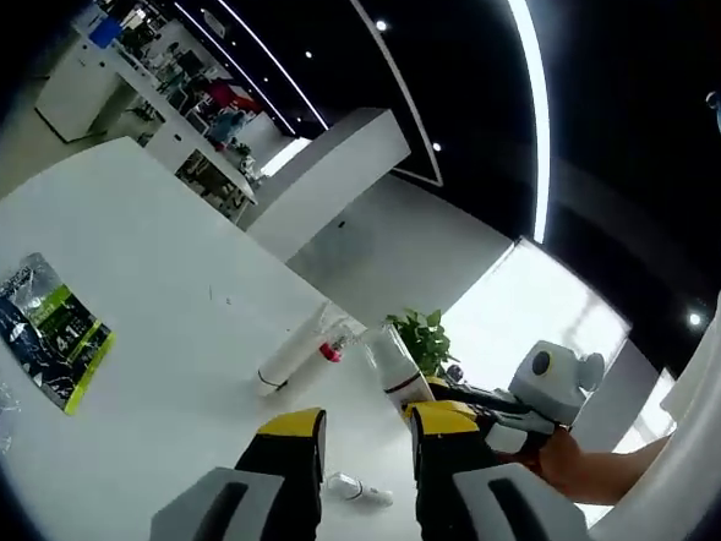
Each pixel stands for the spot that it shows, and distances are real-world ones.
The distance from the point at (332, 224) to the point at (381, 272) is 1.24 meters.
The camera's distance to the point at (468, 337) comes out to 2.37 meters.
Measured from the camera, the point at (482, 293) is 2.54 meters away.
